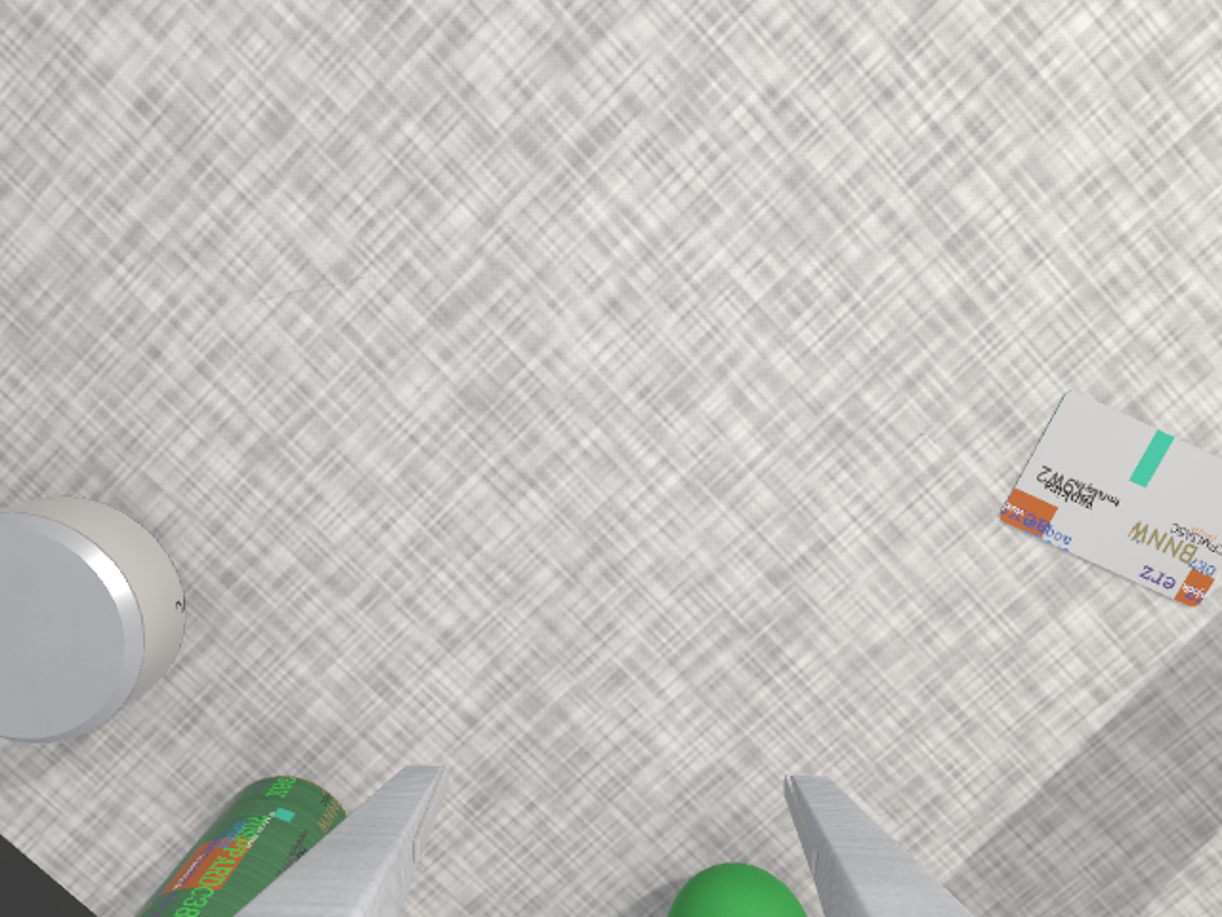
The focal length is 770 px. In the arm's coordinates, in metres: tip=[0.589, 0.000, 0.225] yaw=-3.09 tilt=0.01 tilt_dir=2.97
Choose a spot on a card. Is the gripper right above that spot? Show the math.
Card: pixel (1123, 499)
Where the gripper would land: (618, 553)
Gap right in the image ~ 0.189 m
Gap up in the image ~ 0.024 m
Image right, in the arm's axes = (cos(yaw), sin(yaw)) = (cos(-3.09), sin(-3.09)) = (-0.999, -0.052)
Image up, in the arm's axes = (-sin(yaw), cos(yaw)) = (0.052, -0.999)
Move = gap right * image right + gap up * image up = 0.189 * (-0.999, -0.052) + 0.024 * (0.052, -0.999) = (-0.188, -0.034) m
Goal = tip + move = (0.589, 0.000) + (-0.188, -0.034) = (0.401, -0.034) m
Distance to move = sqrt((-0.188)**2 + (-0.034)**2) = 0.191 m
Lined up (within 0.02 m)? 0.191 >= 0.02, so no
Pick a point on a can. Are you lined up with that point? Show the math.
Can: pixel (81, 616)
Where the gripper would land: (618, 553)
Gap right in the image ~ -0.184 m
Gap up in the image ~ -0.015 m
Image right, in the arm's axes = (cos(yaw), sin(yaw)) = (cos(-3.09), sin(-3.09)) = (-0.999, -0.052)
Image up, in the arm's axes = (-sin(yaw), cos(yaw)) = (0.052, -0.999)
Move = gap right * image right + gap up * image up = -0.184 * (-0.999, -0.052) + (-0.015) * (0.052, -0.999) = (0.183, 0.025) m
Goal = tip + move = (0.589, 0.000) + (0.183, 0.025) = (0.772, 0.025) m
Distance to move = sqrt(0.183**2 + 0.025**2) = 0.185 m
Lined up (within 0.02 m)? 0.185 >= 0.02, so no
